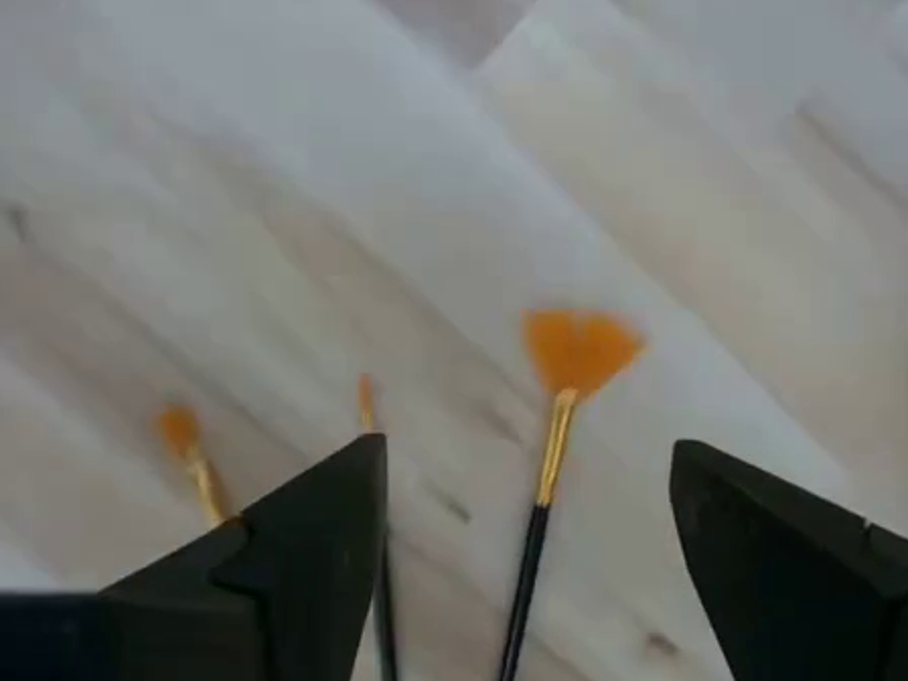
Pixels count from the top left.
The thin dark handle at (536, 538): how far above or below the gripper axis, as the wrist camera sees it? (Unit: cm) Answer: Target offset 5.8 cm down.
Question for the scene: gripper goes 4 cm ahead in its facing direction — is the paintbrush at (584, 347) still beyond it? Answer: Yes.
Relative to the hand, does the paintbrush at (584, 347) fall on the left or right? Answer: Right, no doubt.
How far does the TCP still need to travel forward to reach the level of the thin dark handle at (536, 538)? (Unit: cm) Answer: 6.0 cm more.
